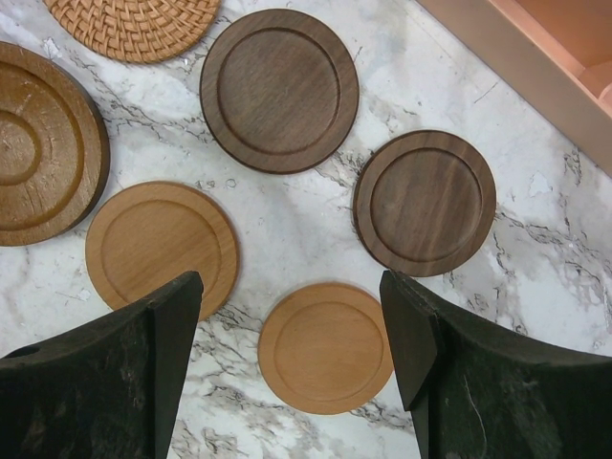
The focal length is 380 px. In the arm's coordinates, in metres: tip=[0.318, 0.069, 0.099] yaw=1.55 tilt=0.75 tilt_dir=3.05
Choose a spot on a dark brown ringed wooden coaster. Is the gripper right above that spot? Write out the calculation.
Dark brown ringed wooden coaster: at (424, 203)
Going straight down, the gripper lands at: (285, 242)
Gap right in the image ≈ 0.085 m
Gap up in the image ≈ 0.024 m
Image right, in the arm's axes = (cos(yaw), sin(yaw)) = (cos(1.55), sin(1.55)) = (0.021, 1.000)
Image up, in the arm's axes = (-sin(yaw), cos(yaw)) = (-1.000, 0.021)
Move = gap right × image right + gap up × image up = 0.085 × (0.021, 1.000) + 0.024 × (-1.000, 0.021) = (-0.022, 0.086) m
New position = tip + move = (0.318, 0.069) + (-0.022, 0.086) = (0.296, 0.155) m
Length of the move = √((-0.022)² + 0.086²) = 0.089 m
Lined up (within 0.02 m)? 0.089 ≥ 0.02, so no
